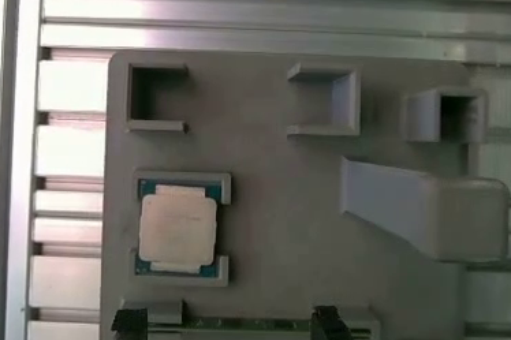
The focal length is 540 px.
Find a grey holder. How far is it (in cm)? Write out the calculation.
Location: (452, 220)
Endpoints: (418, 249), (428, 173)
Size in pixels = √((428 - 418)² + (249 - 173)²) = 77 px
Actual size ≈ 2.7 cm
Distance = focal length × actual size / size in pixels = 540 × 2.7 / 77 = 18.9 cm
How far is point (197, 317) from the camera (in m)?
0.32
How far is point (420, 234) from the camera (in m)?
0.19
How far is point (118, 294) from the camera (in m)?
0.32
